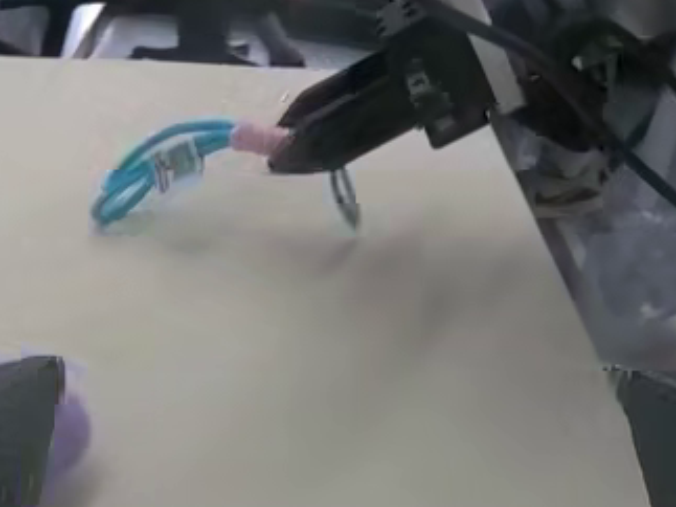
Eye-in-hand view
nearer the camera? the surface at (532, 367) or the surface at (74, 231)
=> The surface at (532, 367)
Is the surface at (574, 59) nearer than 30 inches to the camera or not?
=> Yes
depth of the surface at (572, 373)
A rough figure will do. Don't use digits.
=> Fifteen inches
If you stretched a string from the surface at (526, 367) straight to the surface at (74, 231), how long would it be? A rough figure will do. Don't use digits.
=> Ten inches
what depth is the surface at (476, 323) at
A rough figure will do. Don't use digits.
=> Sixteen inches
